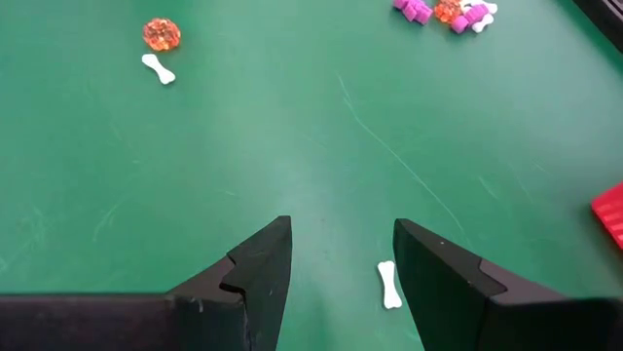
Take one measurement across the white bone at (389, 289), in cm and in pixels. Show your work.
Real size ≈ 2.4 cm
Opposite edges: (385, 262), (393, 307)
Apparent size = √((393 − 385)² + (307 − 262)²) = 46 px
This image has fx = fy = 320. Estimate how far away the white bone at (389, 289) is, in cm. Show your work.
Depth = focal length × real size / apparent size = 320 × 2.4 / 46 = 16.7 cm
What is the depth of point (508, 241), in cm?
20.1
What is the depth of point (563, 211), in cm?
21.8
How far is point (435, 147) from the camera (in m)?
0.223
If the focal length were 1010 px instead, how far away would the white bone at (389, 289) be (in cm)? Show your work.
Depth = focal length × real size / apparent size = 1010 × 2.4 / 46 = 52.7 cm
